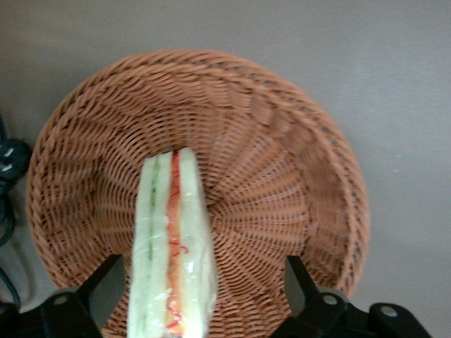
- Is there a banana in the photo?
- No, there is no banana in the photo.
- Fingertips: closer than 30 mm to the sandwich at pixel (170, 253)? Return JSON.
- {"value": false}
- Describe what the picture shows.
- A plastic-wrapped sandwich sits in a round brown wicker basket on a grey surface, with two black gripper fingers reaching in from the bottom edge.
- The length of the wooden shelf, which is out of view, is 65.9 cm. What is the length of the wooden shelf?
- The wooden shelf is 65.9 cm long.
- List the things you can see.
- Wicker basket, wrapped sandwich, black gripper fingers, black cable, grey surface
